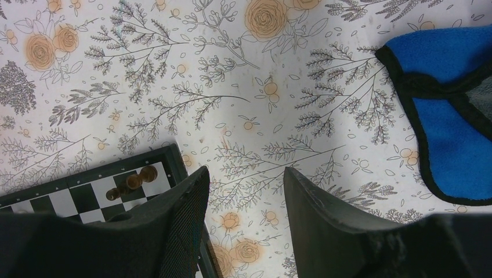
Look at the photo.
As far as I can tell, the blue cloth near <443, 53> is 180 millimetres from the camera.
Measured left/right from the fingertips, the blue cloth near <443, 53> sits 142 millimetres right.
